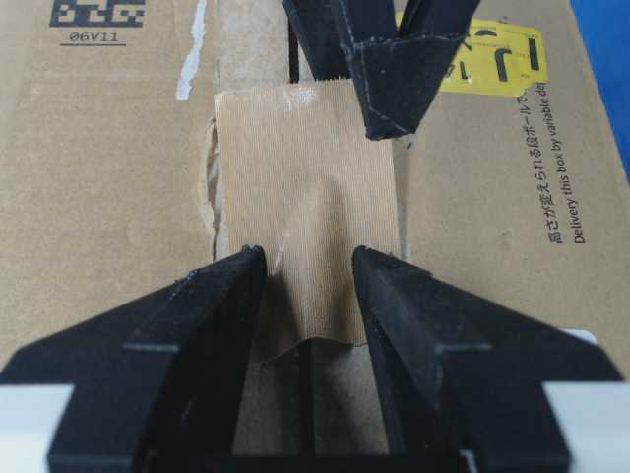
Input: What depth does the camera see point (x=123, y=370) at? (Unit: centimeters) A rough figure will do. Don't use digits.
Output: Nine centimetres
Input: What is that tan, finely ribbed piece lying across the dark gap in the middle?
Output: It looks like a piece of tan packing tape.
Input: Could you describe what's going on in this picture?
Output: Black gripper fingers are positioned over a brown cardboard box, around a ribbed tan piece of tape that lies across the gap between its flaps. The box has printed text and a yellow label near the top, and a bit of blue shows in the upper right corner.
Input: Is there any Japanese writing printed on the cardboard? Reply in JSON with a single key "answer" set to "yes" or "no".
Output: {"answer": "yes"}
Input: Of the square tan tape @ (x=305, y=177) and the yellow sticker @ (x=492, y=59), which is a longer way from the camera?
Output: The yellow sticker
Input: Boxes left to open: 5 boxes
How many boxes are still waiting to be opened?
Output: There are 5 boxes left to open.
